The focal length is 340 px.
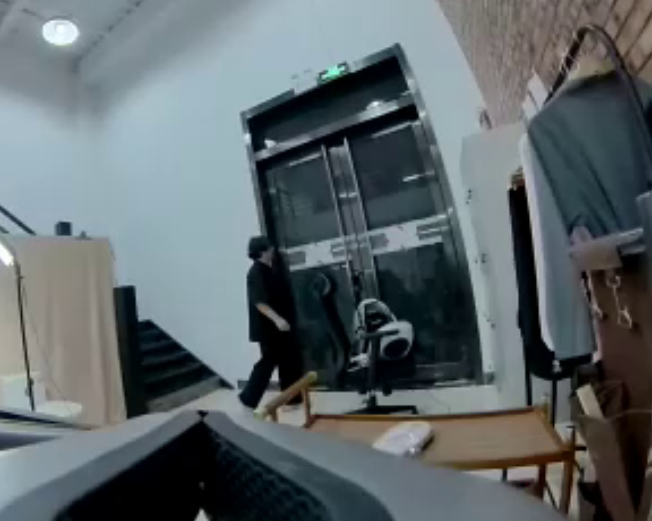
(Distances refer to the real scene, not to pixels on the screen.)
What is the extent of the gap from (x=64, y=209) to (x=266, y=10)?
3.785m

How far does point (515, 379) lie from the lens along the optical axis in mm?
2062

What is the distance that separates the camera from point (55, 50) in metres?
3.835

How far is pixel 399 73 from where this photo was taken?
3321 mm

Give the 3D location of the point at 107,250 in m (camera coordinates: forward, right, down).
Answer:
(2.758, -2.029, -0.088)

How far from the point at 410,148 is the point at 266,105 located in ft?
5.300

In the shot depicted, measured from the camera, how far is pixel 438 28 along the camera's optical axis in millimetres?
3118

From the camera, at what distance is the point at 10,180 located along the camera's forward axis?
3027mm

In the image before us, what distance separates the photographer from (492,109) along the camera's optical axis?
281.1cm

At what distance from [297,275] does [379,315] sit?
126.9cm

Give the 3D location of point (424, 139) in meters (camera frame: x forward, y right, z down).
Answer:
(3.338, 0.991, -1.151)

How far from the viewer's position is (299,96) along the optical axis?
3504mm

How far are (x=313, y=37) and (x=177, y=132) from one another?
2037 millimetres

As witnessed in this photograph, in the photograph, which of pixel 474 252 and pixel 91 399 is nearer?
pixel 91 399

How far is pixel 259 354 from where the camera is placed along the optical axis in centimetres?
362.2

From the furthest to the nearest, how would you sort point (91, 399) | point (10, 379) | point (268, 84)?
1. point (268, 84)
2. point (91, 399)
3. point (10, 379)

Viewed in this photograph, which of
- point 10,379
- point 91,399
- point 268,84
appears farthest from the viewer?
point 268,84

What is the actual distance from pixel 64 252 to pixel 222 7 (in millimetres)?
3716

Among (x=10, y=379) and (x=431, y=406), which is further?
(x=431, y=406)

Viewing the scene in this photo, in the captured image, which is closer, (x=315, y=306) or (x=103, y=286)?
(x=103, y=286)

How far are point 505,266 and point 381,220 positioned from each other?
152.6cm

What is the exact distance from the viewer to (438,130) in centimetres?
315.7

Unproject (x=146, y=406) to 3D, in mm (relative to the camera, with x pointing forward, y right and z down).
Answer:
(2713, -1580, 1394)
